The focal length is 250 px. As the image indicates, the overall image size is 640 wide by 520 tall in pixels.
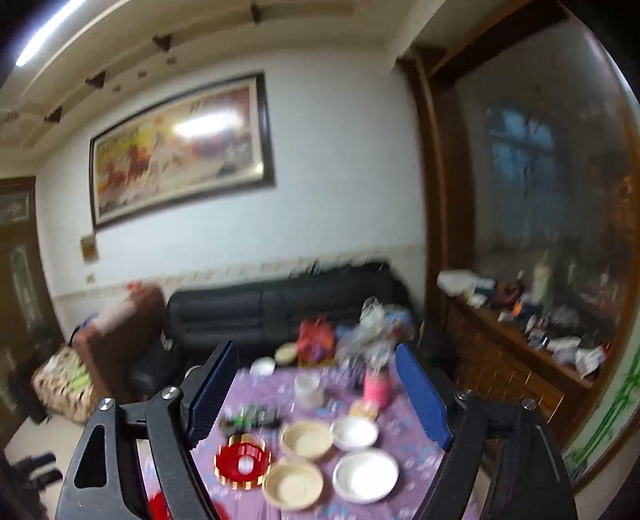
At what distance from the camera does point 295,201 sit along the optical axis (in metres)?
1.76

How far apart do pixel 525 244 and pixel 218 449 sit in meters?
1.53

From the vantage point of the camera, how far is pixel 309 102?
1.55m

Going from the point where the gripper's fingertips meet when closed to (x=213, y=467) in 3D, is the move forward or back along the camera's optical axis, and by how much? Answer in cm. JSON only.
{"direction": "forward", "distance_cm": 35.7}

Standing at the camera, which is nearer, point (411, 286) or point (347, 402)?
point (347, 402)

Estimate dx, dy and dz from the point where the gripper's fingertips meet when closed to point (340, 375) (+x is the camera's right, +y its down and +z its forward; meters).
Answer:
(0.087, 0.336, 0.733)

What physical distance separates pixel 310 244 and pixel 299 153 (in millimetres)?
700

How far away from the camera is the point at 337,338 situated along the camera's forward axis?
1.50 meters

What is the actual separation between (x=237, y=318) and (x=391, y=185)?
153.1 centimetres

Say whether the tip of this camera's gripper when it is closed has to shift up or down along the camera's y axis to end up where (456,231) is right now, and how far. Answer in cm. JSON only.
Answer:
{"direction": "up", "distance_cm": 31.4}

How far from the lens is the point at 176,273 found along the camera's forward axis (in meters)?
1.83

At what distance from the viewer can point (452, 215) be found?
132.7cm

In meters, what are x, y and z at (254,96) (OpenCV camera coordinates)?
(-0.484, -1.394, 1.494)

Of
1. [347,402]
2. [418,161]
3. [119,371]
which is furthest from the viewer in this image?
[418,161]

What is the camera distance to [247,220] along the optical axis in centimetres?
176.7

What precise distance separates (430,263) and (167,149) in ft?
7.36

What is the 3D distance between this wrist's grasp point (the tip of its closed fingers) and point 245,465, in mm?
641

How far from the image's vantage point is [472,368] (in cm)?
106.3

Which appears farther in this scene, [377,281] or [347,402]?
[377,281]

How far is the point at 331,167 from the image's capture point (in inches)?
67.23

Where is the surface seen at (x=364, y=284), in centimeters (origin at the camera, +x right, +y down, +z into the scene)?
(33.8, 6.2, 171.8)

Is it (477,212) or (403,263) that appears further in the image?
(403,263)

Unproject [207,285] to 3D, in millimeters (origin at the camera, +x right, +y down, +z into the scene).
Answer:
(-887, 74, 1862)

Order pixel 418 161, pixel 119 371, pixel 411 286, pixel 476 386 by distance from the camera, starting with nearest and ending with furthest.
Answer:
pixel 476 386 < pixel 119 371 < pixel 418 161 < pixel 411 286

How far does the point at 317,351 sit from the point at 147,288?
147.6 cm

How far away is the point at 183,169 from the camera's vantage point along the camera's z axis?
1.60m

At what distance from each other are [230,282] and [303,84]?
67.15 inches
